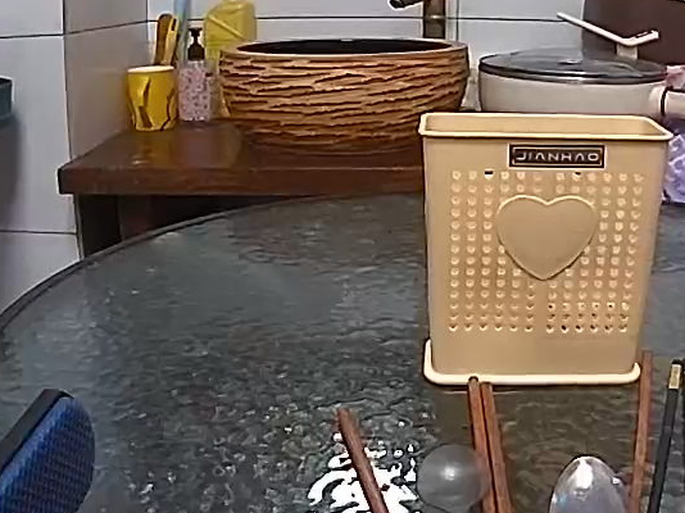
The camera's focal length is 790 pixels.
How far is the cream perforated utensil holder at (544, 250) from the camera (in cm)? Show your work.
Physical span: about 13.2 cm
Edges: (428, 247), (654, 251)
Span in the image = sqrt((654 - 428)^2 + (251 - 247)^2) = 226 px
Depth = focal length * physical span / span in the image = 790 * 13.2 / 226 = 46.1 cm
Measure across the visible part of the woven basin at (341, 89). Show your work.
Physical span: about 35.8 cm
Edges: (220, 97), (463, 93)
Span in the image = sqrt((463 - 220)^2 + (97 - 93)^2) = 243 px
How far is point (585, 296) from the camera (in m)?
0.450
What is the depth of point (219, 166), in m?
1.049
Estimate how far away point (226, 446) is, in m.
0.394
